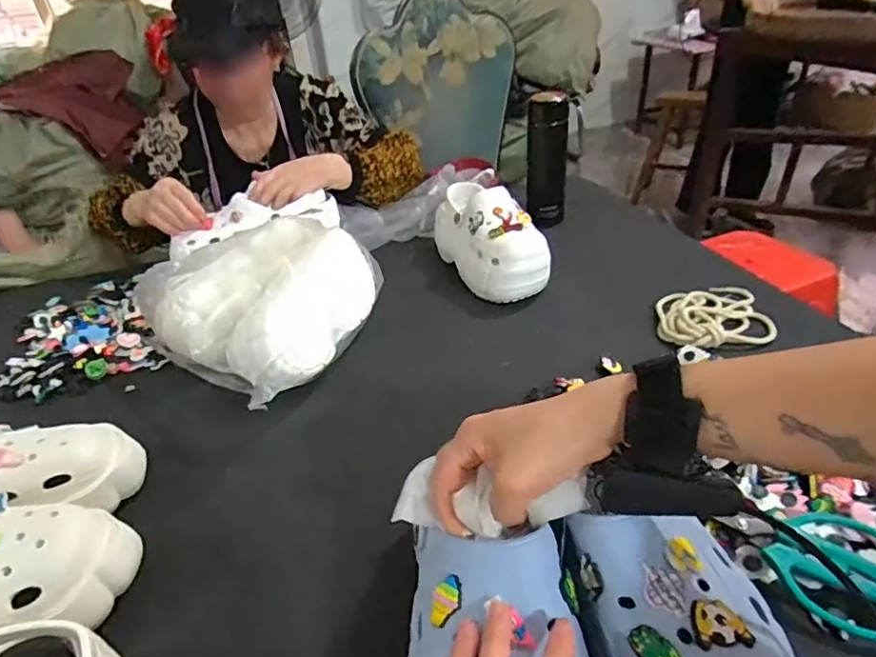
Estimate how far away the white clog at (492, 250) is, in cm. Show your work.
Opposite edges: (498, 185), (498, 304)
Physical size ≈ 17.2 cm
Size in the image = 304 - 185 = 119 px
Focal length ≈ 550 px
Depth = focal length · physical size / size in the image = 550 · 17.2 / 119 = 79.5 cm
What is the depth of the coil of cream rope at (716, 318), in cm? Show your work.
Opposite edges: (655, 331), (774, 324)
Physical size ≈ 14.3 cm
Size in the image = √((774 - 655)² + (331 - 324)²) = 119 px
Depth = focal length · physical size / size in the image = 550 · 14.3 / 119 = 66.1 cm
